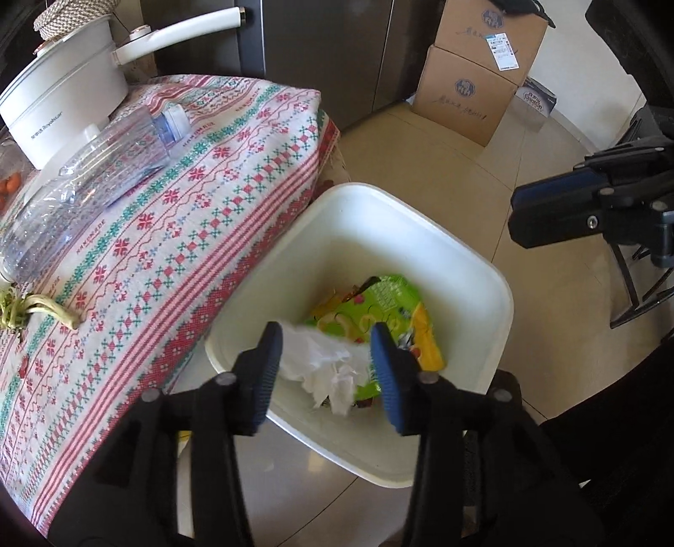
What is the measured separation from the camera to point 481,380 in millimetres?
174

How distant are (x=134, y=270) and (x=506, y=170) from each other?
3.451 feet

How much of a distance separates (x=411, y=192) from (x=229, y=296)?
1.843 feet

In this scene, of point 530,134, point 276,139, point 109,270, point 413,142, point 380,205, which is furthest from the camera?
point 530,134

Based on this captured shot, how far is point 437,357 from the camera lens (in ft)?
0.900

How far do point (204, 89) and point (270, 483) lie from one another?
60.2cm

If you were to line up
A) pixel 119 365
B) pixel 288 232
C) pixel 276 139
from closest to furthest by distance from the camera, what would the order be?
pixel 119 365, pixel 276 139, pixel 288 232

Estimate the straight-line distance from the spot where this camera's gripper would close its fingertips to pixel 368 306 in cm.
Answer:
19.3

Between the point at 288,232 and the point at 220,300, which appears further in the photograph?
the point at 288,232

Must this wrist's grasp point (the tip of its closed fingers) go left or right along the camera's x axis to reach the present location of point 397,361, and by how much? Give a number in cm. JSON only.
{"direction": "right", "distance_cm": 2.6}

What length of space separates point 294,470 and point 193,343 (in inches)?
13.30

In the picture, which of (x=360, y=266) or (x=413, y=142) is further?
(x=413, y=142)

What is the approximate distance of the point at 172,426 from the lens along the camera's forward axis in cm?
6.0

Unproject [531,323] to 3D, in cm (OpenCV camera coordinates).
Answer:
(49.9, 14.0, 47.2)

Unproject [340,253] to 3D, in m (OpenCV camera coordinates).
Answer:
(0.018, -0.016, 0.334)

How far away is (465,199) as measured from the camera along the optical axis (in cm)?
62.4

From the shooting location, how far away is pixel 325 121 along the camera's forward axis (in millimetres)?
226

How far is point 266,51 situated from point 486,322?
0.483 m

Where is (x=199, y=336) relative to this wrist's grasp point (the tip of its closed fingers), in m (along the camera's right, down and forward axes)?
(-0.085, 0.013, 0.024)

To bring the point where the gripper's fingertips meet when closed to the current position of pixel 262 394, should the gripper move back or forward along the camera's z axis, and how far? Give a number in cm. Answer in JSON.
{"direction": "back", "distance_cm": 5.5}

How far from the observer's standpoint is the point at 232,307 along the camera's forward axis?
0.598ft

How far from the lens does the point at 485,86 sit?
584 mm

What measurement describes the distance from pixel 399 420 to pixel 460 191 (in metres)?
0.721

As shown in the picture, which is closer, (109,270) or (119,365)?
(119,365)

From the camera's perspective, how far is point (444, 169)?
0.673 metres

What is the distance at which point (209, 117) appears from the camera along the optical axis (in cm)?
21.9

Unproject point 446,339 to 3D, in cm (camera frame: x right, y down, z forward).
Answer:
(15.5, 9.5, 29.9)
